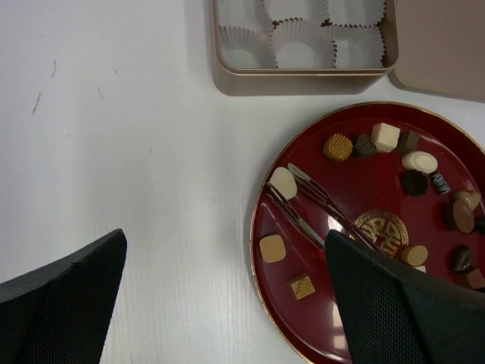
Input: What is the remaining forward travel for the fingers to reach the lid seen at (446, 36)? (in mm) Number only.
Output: 317
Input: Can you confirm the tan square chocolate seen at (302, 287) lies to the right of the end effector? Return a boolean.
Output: True
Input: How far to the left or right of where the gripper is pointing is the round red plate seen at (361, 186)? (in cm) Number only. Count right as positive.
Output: +14.9
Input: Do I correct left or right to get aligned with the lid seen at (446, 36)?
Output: right
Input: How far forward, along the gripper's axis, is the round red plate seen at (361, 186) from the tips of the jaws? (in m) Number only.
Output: 0.161
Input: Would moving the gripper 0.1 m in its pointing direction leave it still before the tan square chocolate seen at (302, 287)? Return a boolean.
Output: False
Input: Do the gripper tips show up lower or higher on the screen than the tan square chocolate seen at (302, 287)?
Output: Higher
